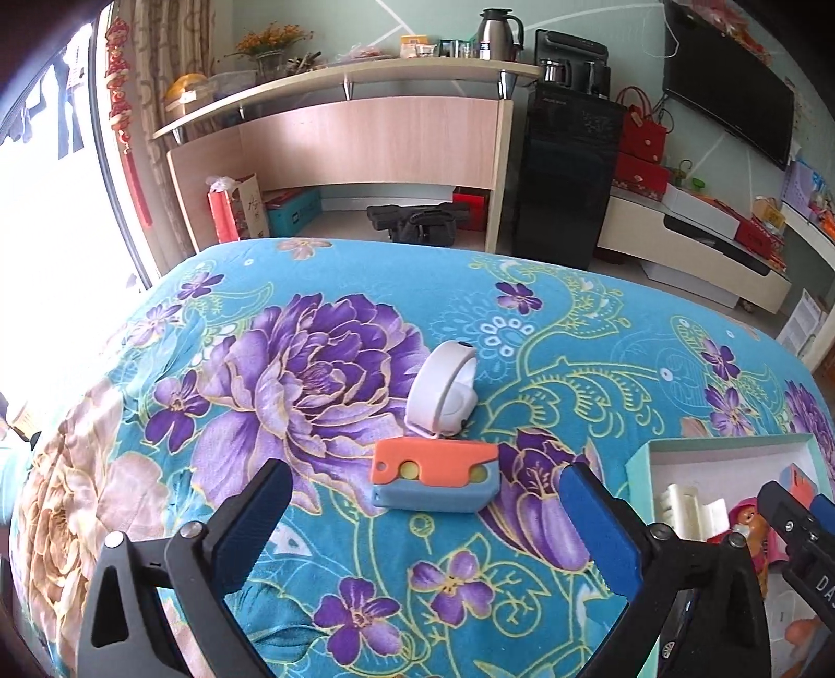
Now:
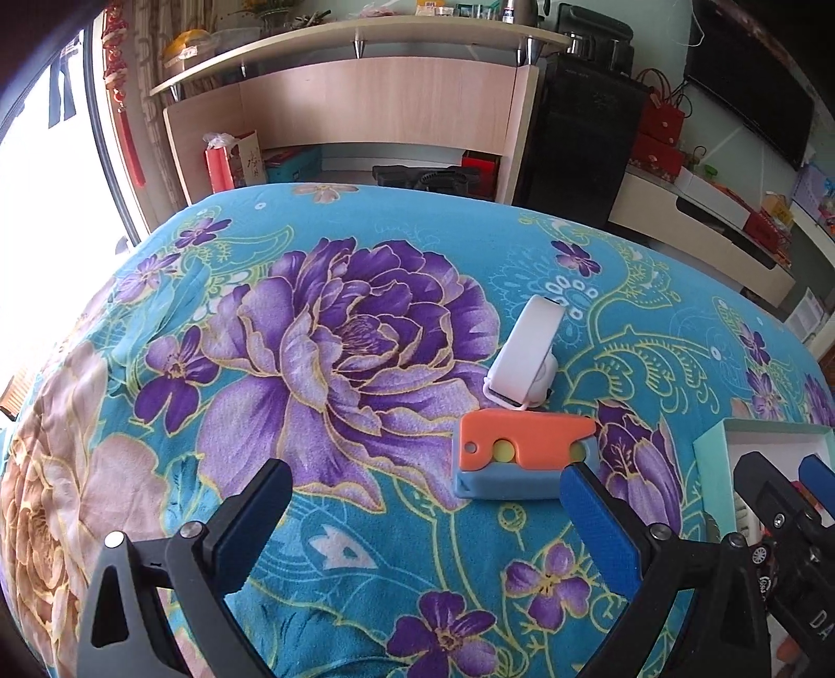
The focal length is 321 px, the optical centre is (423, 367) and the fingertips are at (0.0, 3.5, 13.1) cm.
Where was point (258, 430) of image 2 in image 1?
[236, 451]
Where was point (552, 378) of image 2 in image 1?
[469, 411]
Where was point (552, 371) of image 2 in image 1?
[470, 404]
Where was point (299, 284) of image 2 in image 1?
[274, 335]
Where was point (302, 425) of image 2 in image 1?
[268, 448]
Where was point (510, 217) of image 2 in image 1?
[460, 263]
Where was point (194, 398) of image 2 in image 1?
[191, 426]
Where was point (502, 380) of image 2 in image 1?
[414, 414]
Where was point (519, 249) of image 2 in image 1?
[462, 294]
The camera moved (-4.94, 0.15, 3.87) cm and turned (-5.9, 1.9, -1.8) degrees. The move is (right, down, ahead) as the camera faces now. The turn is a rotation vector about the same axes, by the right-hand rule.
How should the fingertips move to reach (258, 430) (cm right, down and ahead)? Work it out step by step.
Match in image 1: (236, 451)
Lens distortion: too large to triangulate
Depth: about 14.7 cm
Right of the camera: about -8.5 cm
Down from the camera: about 3.2 cm
From the fingertips = (right, down, depth) - fingertips = (-8.5, 3.2, 14.7) - (0.0, 3.5, 13.1) = (-8.5, -0.3, 1.6) cm
Is that point where the fingertips would close? no
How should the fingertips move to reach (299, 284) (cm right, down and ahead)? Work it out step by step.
Match in image 1: (274, 335)
Lens distortion: too large to triangulate
Depth: about 21.0 cm
Right of the camera: about -8.8 cm
Down from the camera: about -5.9 cm
From the fingertips = (right, down, depth) - fingertips = (-8.8, -5.9, 21.0) - (0.0, 3.5, 13.1) = (-8.8, -9.4, 7.9) cm
Is that point where the fingertips would close? no
